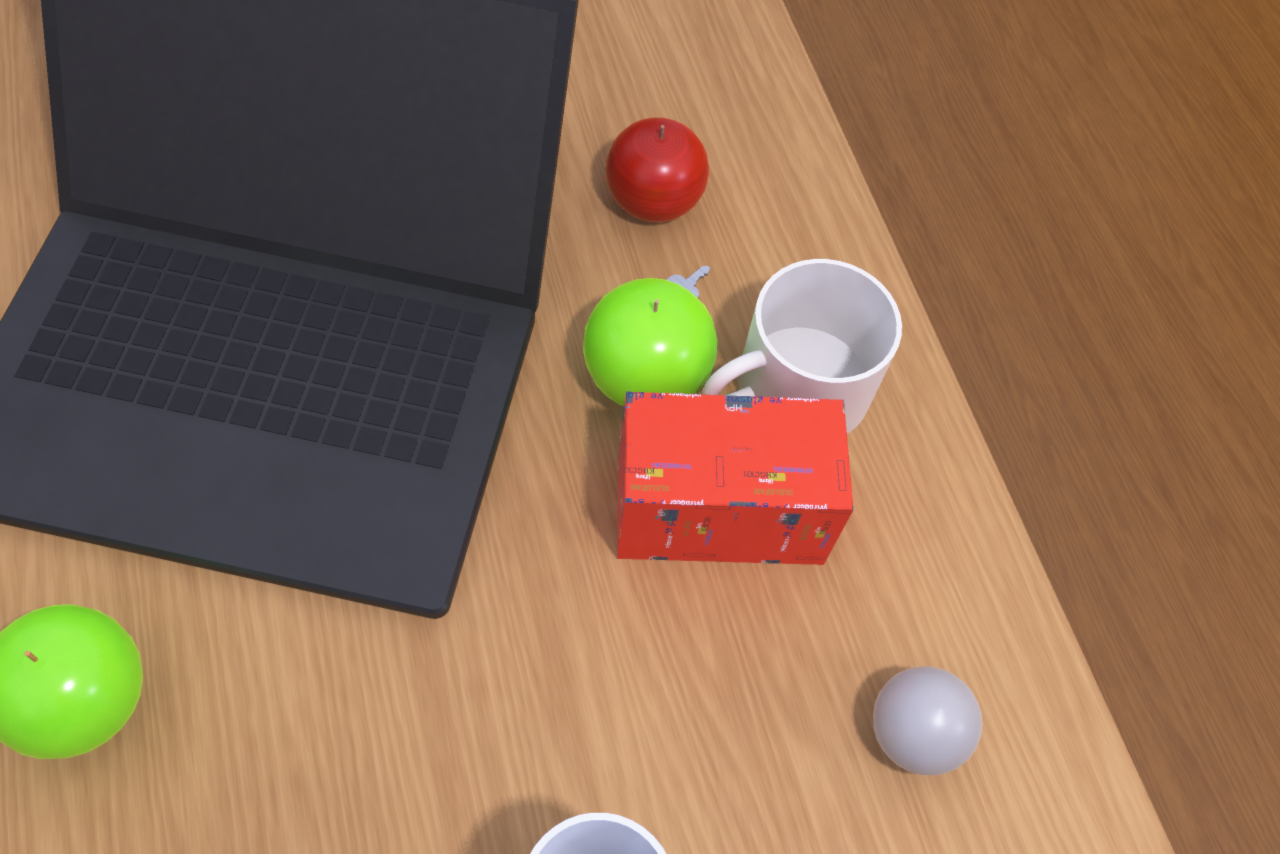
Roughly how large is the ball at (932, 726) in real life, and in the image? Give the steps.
Real span ≈ 5.5 cm
Endpoints: (888, 681), (966, 760)
Span in the image = √((966 - 888)² + (760 - 681)²) = 111 px
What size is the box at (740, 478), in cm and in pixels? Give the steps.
Real span ≈ 12.5 cm
Endpoints: (618, 475), (850, 482)
Span in the image = √((850 - 618)² + (482 - 475)²) = 232 px
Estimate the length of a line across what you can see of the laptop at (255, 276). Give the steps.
Real span ≈ 31.6 cm
Endpoints: (41, 248), (534, 313)
Span in the image = √((534 - 41)² + (313 - 248)²) = 497 px
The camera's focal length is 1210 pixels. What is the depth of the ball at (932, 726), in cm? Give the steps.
Distance = focal length · real span / span in the image = 1210 · 5.5 / 111 = 60.0 cm
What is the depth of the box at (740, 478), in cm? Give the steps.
Distance = focal length · real span / span in the image = 1210 · 12.5 / 232 = 65.2 cm
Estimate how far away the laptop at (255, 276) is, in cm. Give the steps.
Distance = focal length · real span / span in the image = 1210 · 31.6 / 497 = 76.9 cm
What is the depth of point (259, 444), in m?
0.715
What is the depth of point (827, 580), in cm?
71.2
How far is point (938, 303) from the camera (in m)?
1.934
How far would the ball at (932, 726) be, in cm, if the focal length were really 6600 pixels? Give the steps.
Distance = focal length · real span / span in the image = 6600 · 5.5 / 111 = 327.0 cm
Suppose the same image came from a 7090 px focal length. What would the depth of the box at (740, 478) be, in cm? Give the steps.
Distance = focal length · real span / span in the image = 7090 · 12.5 / 232 = 382.0 cm
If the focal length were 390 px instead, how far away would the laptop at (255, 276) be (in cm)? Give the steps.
Distance = focal length · real span / span in the image = 390 · 31.6 / 497 = 24.8 cm
